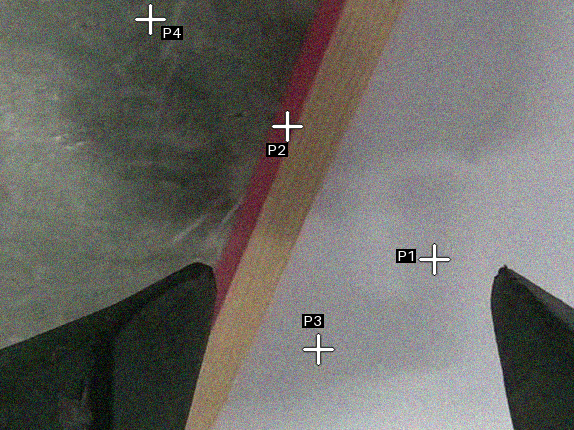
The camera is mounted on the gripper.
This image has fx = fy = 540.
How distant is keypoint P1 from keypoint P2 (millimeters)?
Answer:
around 88 mm
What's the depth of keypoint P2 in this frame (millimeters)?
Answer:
around 155 mm
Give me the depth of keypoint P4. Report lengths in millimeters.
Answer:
around 143 mm
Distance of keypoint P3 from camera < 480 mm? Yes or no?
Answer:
yes
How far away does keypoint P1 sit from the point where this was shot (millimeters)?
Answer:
around 207 mm
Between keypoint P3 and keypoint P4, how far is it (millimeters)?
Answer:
around 138 mm
